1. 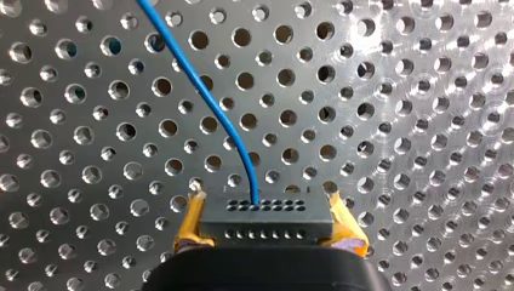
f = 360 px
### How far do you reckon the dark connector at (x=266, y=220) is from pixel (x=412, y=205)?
around 12.8 cm

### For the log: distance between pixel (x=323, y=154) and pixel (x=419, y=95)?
around 5.7 cm

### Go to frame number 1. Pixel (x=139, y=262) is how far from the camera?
around 19.8 cm

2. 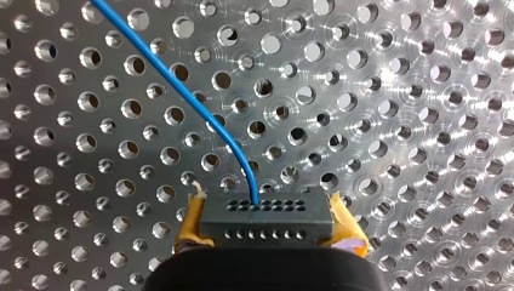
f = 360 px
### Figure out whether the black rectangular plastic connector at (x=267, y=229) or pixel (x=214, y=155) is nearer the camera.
the black rectangular plastic connector at (x=267, y=229)

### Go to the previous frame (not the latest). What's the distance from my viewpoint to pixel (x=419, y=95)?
around 18.9 cm

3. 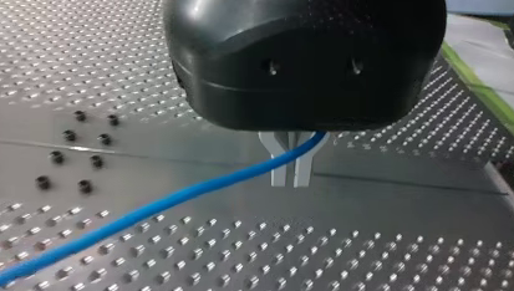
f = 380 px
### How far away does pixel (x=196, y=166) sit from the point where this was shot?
around 34.1 cm

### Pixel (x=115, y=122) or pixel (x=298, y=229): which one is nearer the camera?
pixel (x=298, y=229)

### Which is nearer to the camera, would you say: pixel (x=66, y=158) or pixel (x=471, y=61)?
pixel (x=66, y=158)

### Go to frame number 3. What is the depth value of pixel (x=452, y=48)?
around 74.8 cm

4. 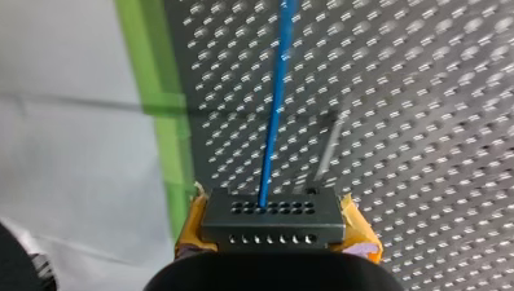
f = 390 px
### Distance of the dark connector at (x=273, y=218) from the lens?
around 11.1 cm

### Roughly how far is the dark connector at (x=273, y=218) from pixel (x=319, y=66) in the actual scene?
around 24.4 cm

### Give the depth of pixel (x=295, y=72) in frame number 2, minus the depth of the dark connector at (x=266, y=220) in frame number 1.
6.2 cm

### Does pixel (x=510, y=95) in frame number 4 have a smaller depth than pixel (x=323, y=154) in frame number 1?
no

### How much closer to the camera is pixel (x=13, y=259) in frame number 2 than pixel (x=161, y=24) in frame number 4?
17.0 cm

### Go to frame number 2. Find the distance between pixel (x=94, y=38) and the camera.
around 16.5 cm

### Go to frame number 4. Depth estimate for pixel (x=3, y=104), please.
around 48.8 cm

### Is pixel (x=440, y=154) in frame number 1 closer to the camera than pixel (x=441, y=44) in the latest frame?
yes

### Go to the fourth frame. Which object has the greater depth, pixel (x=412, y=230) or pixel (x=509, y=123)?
pixel (x=412, y=230)

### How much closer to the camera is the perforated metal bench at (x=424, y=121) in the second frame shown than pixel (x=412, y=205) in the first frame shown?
2.7 cm

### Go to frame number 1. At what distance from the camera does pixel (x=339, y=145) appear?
around 19.2 cm

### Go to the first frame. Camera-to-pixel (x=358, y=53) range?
around 18.0 cm

